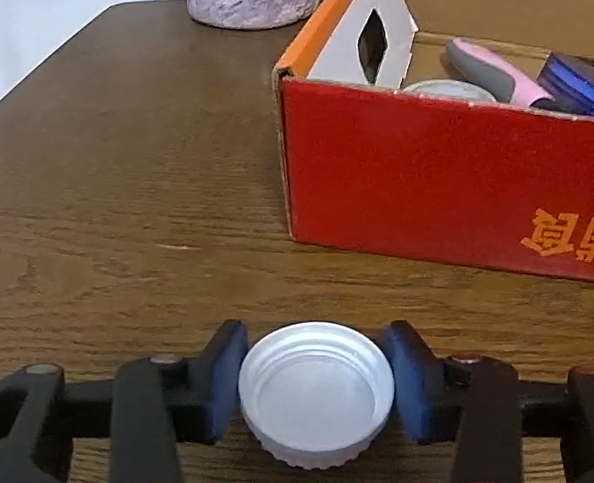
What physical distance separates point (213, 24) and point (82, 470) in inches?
13.39

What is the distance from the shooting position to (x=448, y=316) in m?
0.187

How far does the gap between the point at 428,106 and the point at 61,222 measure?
16.1 cm

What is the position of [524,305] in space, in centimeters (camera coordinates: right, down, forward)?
(7.9, 2.3, 18.8)

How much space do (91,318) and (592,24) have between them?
34.3 centimetres

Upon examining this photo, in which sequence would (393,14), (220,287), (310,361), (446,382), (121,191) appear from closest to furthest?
1. (446,382)
2. (310,361)
3. (220,287)
4. (121,191)
5. (393,14)

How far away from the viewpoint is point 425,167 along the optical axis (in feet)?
0.581

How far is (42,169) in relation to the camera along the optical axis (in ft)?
0.873

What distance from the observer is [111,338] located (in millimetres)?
186

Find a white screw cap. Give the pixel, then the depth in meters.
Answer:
(314, 406), 0.129 meters

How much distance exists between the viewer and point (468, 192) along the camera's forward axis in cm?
17.9

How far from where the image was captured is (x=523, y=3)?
1.083 ft

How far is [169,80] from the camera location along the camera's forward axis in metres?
0.334

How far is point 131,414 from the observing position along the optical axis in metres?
0.083

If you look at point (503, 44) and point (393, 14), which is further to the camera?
point (503, 44)

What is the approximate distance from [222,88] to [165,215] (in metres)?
0.118

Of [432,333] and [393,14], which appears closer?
[432,333]

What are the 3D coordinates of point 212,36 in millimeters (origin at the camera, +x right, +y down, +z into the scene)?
(-62, -146, 389)
